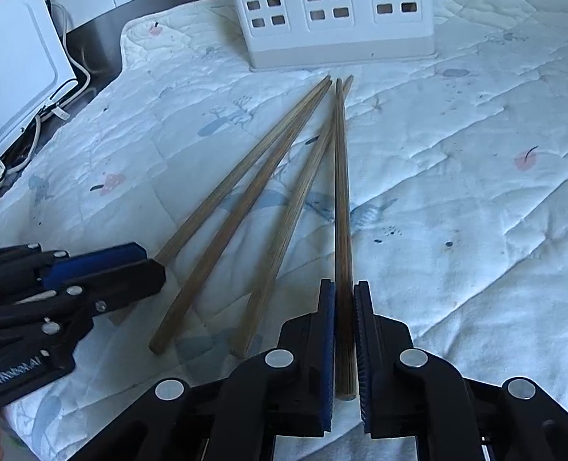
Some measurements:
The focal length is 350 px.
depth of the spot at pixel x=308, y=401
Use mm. 67 mm.
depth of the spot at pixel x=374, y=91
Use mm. 254 mm.
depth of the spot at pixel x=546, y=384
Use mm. 91 mm.
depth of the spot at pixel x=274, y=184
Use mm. 205 mm.
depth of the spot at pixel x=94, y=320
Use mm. 170 mm.
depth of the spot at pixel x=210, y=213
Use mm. 202 mm.
